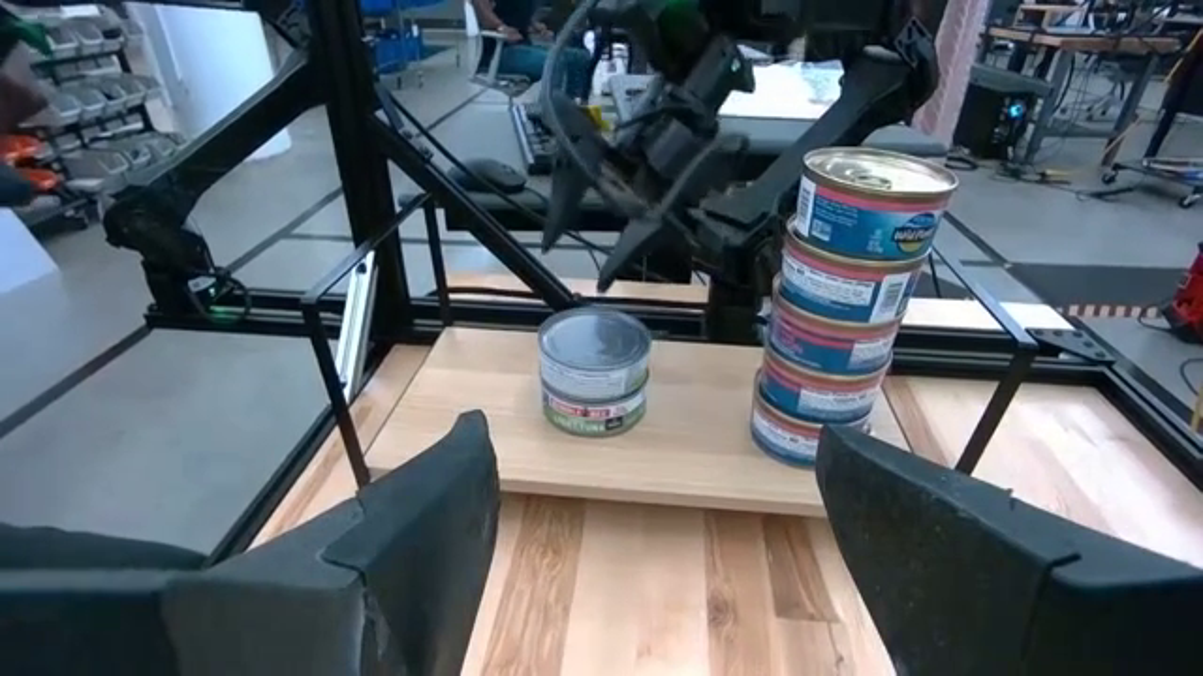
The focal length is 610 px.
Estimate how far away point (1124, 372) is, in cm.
60.2
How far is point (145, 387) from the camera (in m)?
2.109
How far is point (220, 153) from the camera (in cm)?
60.6
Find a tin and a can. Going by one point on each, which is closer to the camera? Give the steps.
Tin: at (820, 397), depth ≈ 40.2 cm
Can: at (874, 194), depth ≈ 32.9 cm
Depths: 32.9 < 40.2
Closer: can
